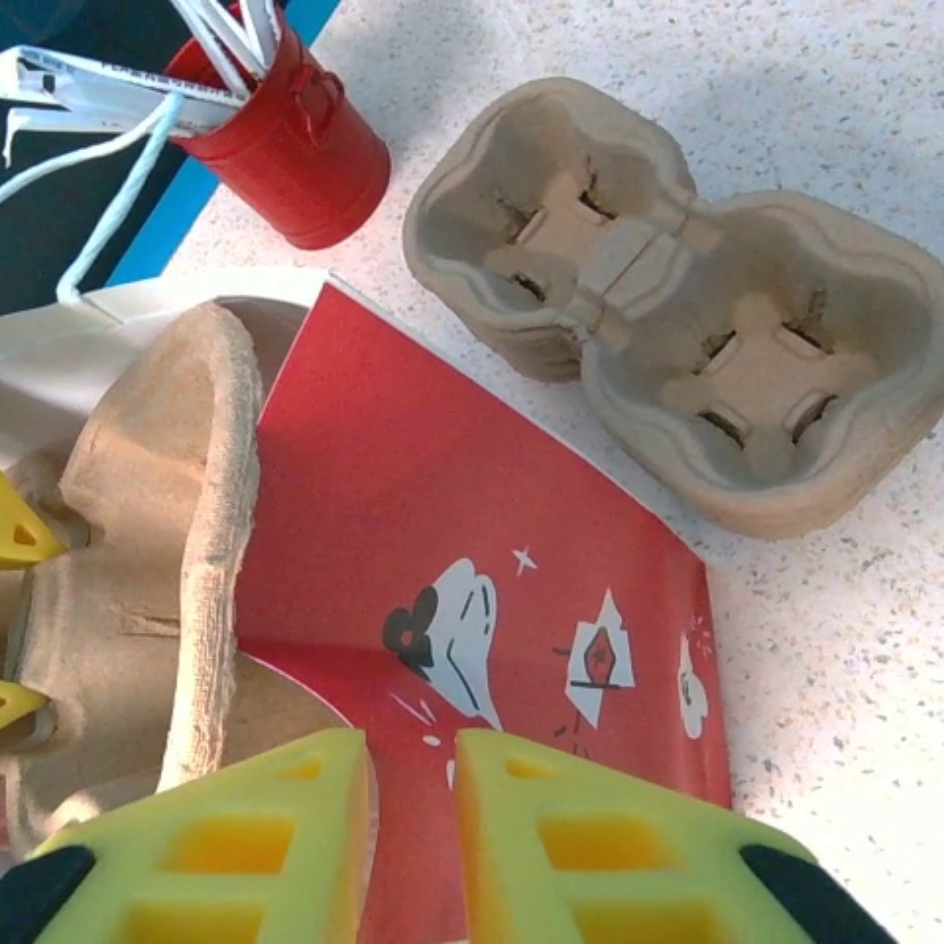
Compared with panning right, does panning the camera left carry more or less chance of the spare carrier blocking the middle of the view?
less
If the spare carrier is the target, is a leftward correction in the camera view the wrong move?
yes
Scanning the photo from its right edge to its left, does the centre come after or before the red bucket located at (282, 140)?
before
